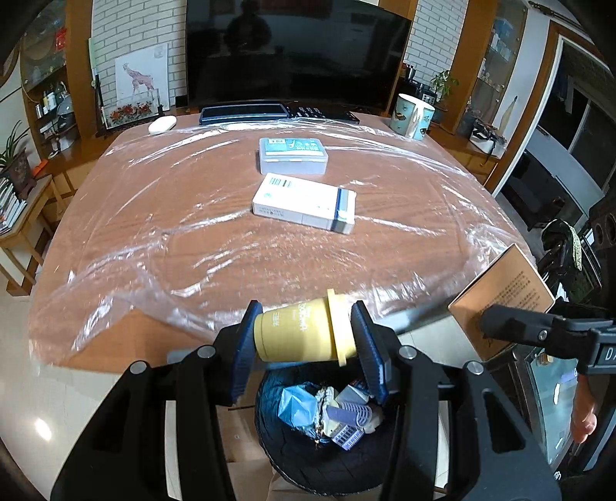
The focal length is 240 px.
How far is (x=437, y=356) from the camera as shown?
15.6cm

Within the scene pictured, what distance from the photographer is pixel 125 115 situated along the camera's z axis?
90.3 cm

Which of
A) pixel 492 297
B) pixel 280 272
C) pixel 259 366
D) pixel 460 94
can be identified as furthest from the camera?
pixel 460 94

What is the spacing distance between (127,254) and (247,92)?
1229 mm

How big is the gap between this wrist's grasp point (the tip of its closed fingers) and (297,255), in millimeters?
75

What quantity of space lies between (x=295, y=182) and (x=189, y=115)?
332mm

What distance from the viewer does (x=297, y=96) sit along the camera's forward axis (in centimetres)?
112.4

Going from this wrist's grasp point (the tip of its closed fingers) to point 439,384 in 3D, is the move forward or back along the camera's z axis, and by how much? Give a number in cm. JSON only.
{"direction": "back", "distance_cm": 6.9}

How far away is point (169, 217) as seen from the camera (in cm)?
20.5

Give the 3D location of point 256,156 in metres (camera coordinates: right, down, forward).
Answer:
(-0.065, -0.126, 0.287)

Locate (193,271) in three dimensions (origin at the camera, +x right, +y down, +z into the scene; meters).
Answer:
(-0.090, 0.015, 0.174)

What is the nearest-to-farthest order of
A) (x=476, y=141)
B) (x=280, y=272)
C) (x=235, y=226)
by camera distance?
1. (x=280, y=272)
2. (x=235, y=226)
3. (x=476, y=141)

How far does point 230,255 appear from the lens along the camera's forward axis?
0.189m

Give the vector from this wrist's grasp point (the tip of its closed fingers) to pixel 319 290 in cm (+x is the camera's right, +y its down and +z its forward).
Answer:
(1.0, -0.6, 5.0)

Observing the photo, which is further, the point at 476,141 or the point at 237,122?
the point at 476,141

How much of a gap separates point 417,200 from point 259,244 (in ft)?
0.675

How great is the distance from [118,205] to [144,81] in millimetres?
1532

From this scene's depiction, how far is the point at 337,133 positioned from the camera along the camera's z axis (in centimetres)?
36.6

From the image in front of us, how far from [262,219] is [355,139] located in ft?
0.812

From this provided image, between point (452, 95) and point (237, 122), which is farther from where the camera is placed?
point (452, 95)

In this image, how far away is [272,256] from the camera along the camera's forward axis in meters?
0.194

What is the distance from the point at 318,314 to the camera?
0.094m

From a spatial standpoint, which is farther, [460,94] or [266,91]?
[460,94]

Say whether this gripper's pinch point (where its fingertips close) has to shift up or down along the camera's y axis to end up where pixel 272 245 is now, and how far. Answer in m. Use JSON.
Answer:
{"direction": "up", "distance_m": 0.041}

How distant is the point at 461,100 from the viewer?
4.497ft

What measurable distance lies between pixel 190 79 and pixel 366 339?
1.359 m

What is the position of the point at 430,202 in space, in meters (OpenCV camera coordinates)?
(0.165, -0.067, 0.279)
